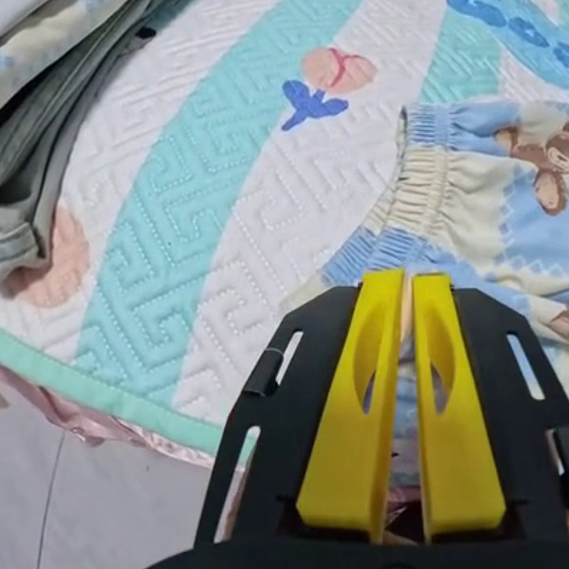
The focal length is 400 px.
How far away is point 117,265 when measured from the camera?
0.309m

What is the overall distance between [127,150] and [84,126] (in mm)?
61

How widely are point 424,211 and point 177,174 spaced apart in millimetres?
199

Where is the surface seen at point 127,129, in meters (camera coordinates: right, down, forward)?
(-0.147, -0.134, 0.343)

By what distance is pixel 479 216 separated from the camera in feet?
0.881

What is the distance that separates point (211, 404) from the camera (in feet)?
0.945

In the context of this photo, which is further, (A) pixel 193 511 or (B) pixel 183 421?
(A) pixel 193 511

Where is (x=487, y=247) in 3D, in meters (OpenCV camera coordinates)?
(0.144, -0.027, 0.261)

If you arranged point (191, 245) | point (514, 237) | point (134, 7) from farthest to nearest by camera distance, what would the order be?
point (134, 7), point (191, 245), point (514, 237)

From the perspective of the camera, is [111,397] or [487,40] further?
[487,40]

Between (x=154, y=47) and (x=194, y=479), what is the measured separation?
0.930m

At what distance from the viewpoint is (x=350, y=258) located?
10.65 inches

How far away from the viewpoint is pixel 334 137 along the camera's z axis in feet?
1.101

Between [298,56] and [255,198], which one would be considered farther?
[298,56]

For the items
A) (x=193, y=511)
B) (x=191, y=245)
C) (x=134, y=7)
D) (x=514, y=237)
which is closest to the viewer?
(x=514, y=237)

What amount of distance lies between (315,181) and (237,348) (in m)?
0.143

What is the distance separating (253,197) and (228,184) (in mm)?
23

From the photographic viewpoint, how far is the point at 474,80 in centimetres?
38.5

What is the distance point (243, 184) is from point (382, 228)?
0.389 feet

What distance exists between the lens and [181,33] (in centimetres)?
39.9

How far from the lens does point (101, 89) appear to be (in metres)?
0.362

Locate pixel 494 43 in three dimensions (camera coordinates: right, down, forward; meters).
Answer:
(0.259, -0.328, 0.424)

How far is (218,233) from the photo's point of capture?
30.9 cm
